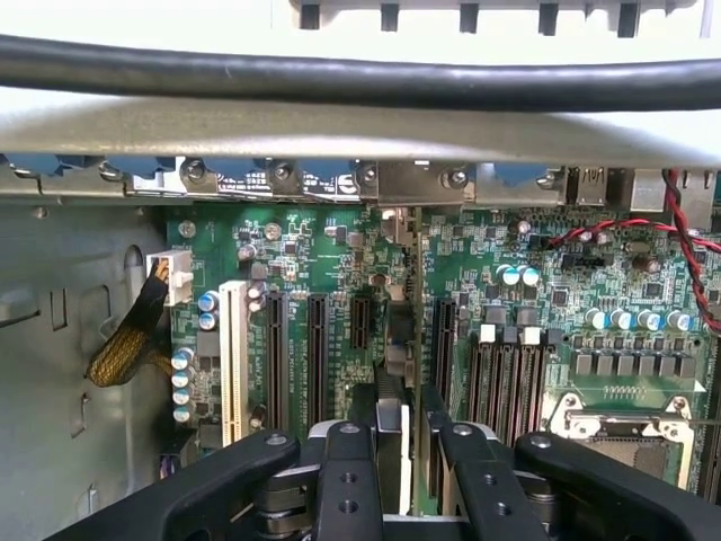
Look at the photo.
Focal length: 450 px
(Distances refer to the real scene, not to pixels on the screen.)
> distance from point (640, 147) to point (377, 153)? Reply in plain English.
Somewhere around 3.6 centimetres.
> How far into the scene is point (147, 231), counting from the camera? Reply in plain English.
About 21.0 centimetres from the camera.
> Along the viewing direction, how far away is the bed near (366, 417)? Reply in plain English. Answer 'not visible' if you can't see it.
not visible
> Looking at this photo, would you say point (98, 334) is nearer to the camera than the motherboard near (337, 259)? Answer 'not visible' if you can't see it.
Yes
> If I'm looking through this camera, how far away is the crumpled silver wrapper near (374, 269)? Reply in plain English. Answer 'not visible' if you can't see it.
not visible
